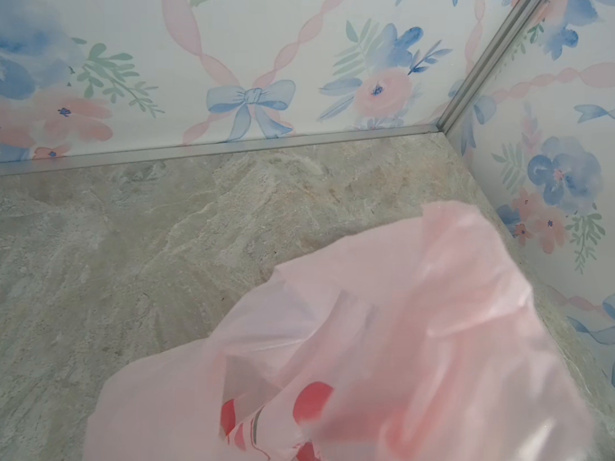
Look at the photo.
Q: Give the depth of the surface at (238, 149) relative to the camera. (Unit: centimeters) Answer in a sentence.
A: From where the picture was taken, the surface at (238, 149) is about 67.4 cm away.
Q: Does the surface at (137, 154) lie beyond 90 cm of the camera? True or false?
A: false
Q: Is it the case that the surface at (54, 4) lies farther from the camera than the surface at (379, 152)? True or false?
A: false
